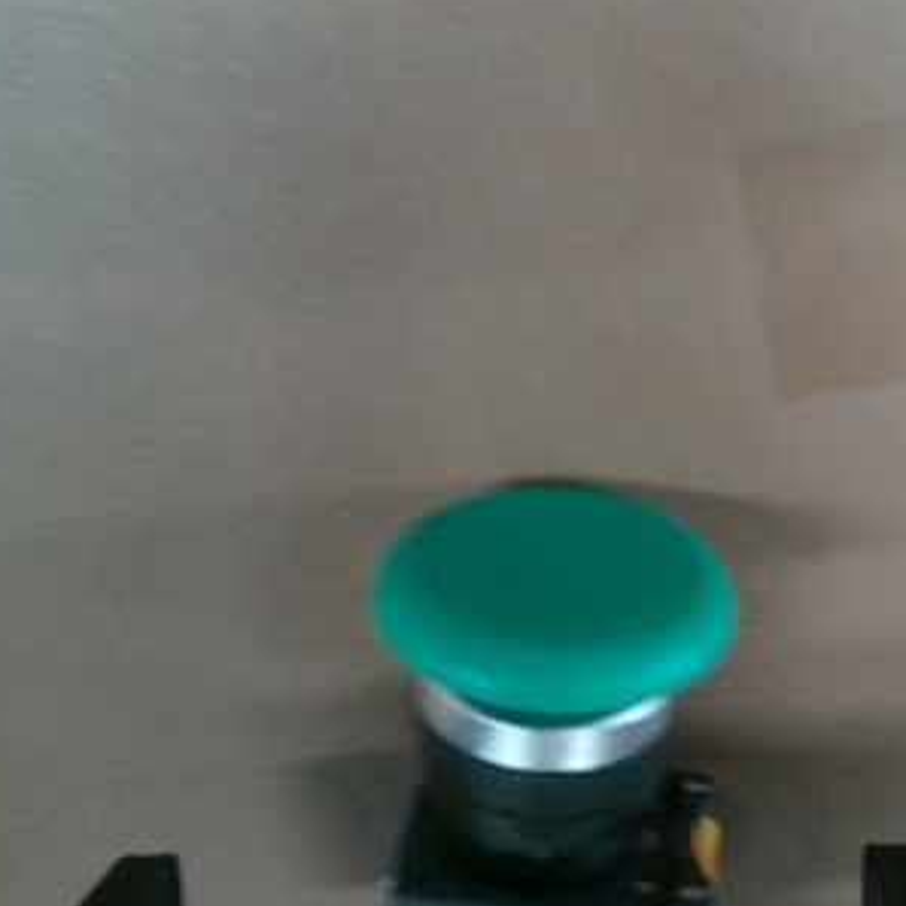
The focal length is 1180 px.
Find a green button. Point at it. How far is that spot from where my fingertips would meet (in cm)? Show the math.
Where the fingertips would meet: at (528, 878), depth: about 16.4 cm
Green button: at (542, 600), depth: about 12.4 cm
Forward = object depth - fingertip depth = 12.4 - 16.4 = -4.0 cm
Right of the fingertips: about 0.4 cm
Down from the fingertips: about -4.5 cm
Distance = sqrt(forward^2 + right^2 + down^2) = sqrt((-4.0)^2 + 0.4^2 + (-4.5)^2) = 6.0 cm
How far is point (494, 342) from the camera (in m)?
0.14
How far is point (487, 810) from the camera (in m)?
0.13
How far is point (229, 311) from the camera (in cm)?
14.1
